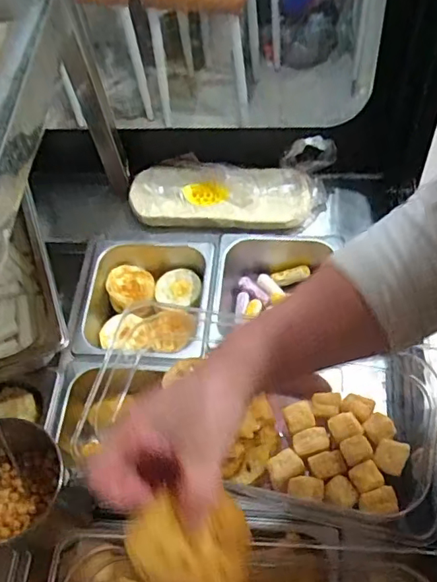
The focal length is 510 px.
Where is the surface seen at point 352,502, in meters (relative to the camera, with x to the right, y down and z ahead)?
(0.124, 0.196, 0.436)

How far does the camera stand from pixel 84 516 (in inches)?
18.51

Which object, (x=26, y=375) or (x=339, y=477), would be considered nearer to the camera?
(x=339, y=477)

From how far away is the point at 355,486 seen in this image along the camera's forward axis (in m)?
0.444

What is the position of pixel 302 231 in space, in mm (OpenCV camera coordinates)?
(110, -63, 686)

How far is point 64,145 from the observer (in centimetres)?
73.0

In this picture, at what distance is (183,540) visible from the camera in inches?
10.77

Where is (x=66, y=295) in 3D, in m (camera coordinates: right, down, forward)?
(-0.209, 0.019, 0.752)

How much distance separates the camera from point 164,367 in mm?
583

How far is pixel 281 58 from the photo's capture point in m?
2.195

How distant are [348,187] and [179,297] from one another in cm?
26.5

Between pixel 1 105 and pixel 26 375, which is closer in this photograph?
pixel 1 105

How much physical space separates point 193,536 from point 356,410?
0.261 meters

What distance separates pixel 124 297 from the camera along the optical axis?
2.223ft

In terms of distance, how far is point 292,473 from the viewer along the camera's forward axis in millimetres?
463

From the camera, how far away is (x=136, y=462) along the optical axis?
0.297 m

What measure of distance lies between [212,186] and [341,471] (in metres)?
0.402

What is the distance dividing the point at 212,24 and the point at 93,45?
501mm

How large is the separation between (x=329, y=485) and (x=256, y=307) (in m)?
0.283

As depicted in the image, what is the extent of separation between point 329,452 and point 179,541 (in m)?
0.233
